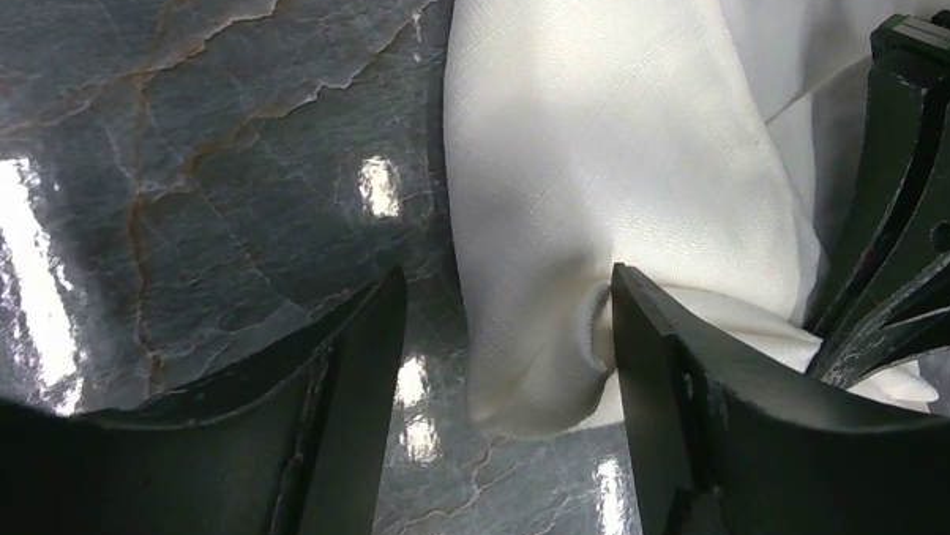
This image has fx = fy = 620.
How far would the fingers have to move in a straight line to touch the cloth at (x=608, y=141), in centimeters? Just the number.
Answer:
5.0
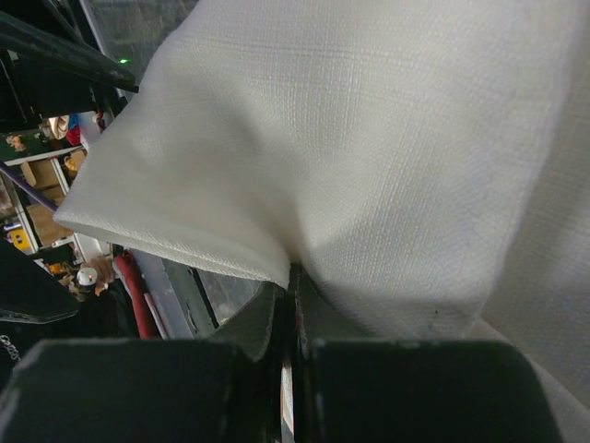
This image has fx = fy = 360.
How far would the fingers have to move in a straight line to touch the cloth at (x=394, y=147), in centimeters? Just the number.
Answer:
8.1
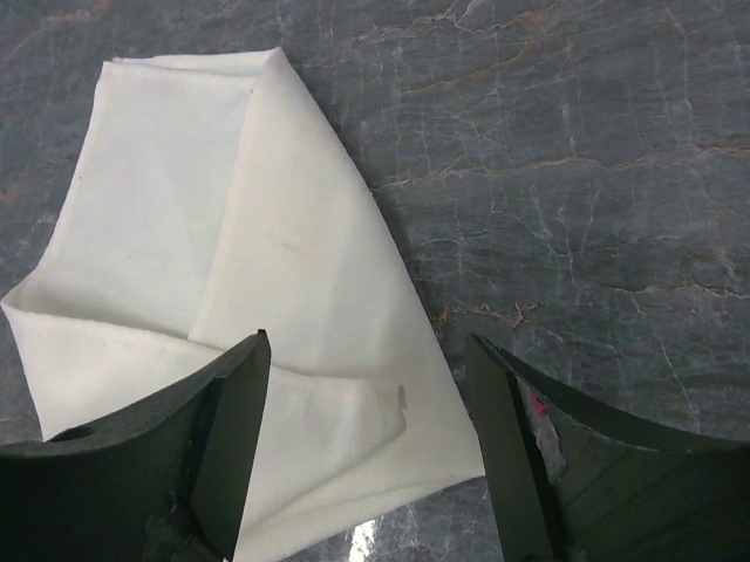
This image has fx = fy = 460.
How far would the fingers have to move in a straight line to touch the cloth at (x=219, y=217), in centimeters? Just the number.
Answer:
15.1
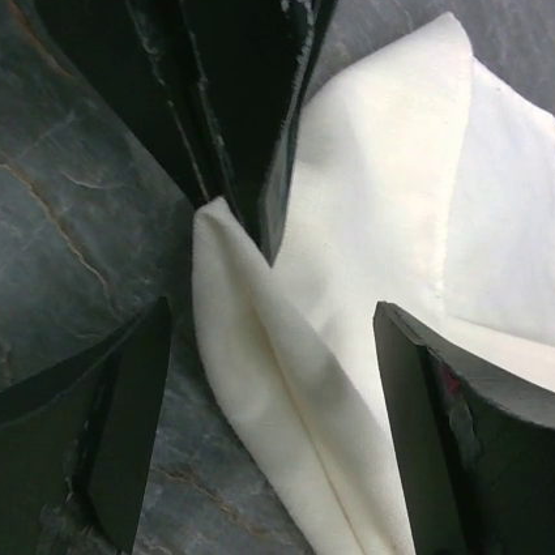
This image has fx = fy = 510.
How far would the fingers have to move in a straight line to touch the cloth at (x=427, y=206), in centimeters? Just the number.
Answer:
13.2
